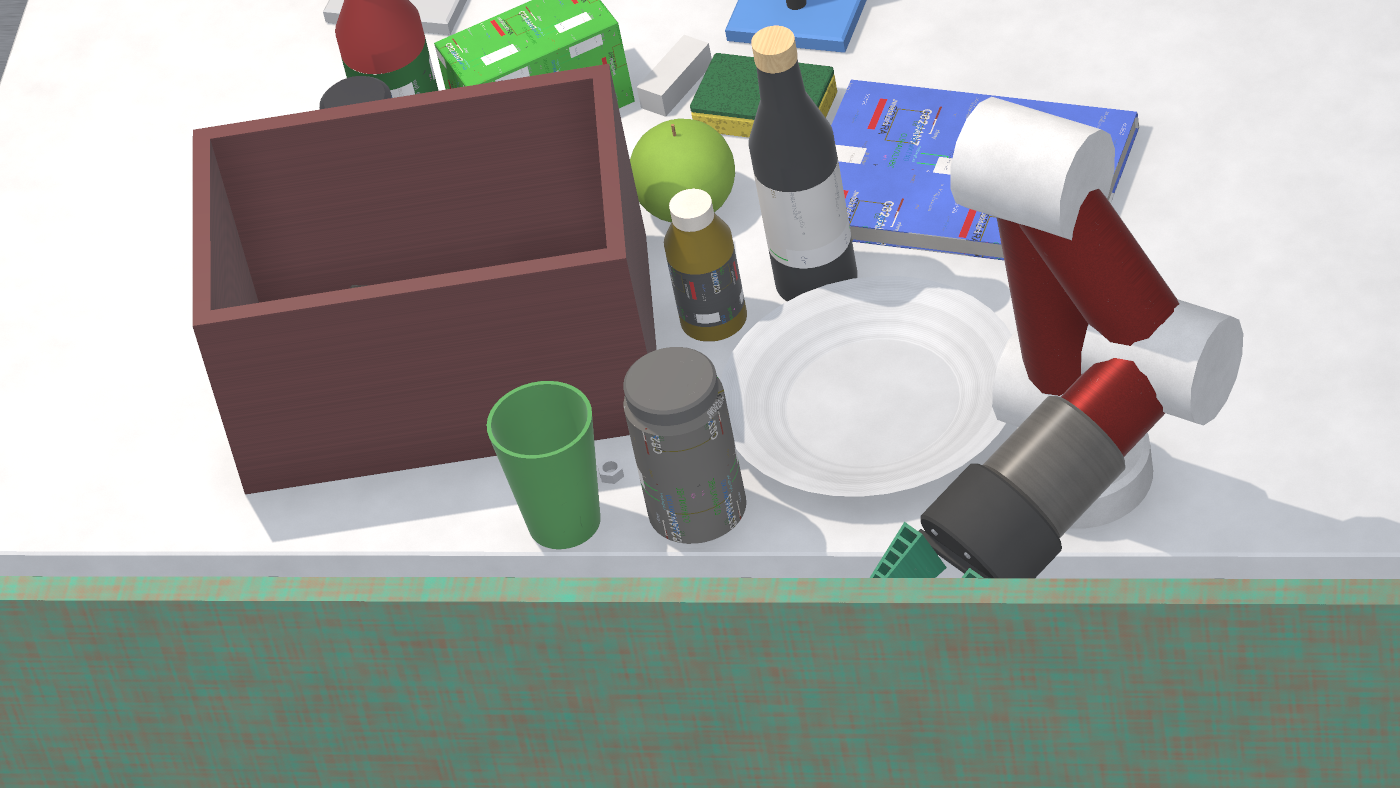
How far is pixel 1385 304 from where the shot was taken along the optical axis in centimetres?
344.7

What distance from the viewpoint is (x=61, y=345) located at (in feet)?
11.864

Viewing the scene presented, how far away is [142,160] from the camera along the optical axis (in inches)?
147.45

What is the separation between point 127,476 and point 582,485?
361mm

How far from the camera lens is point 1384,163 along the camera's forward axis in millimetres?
3545

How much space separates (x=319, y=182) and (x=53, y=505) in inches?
11.73

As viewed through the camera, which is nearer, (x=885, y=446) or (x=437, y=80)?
(x=885, y=446)

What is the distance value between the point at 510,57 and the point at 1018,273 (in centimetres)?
58.9

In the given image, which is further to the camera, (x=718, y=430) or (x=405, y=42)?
(x=405, y=42)

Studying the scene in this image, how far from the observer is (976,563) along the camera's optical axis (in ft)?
10.297

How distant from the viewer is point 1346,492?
10.926ft

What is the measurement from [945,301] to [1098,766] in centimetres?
52.7

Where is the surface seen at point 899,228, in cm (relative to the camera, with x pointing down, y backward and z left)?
(-11.9, -354.8, -14.4)

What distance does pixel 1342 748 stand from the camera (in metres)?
3.014

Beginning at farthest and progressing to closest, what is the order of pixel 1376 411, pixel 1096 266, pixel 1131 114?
1. pixel 1131 114
2. pixel 1376 411
3. pixel 1096 266

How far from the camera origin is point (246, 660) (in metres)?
3.094

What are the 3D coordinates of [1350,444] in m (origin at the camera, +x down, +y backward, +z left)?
(0.034, -3.360, -0.443)
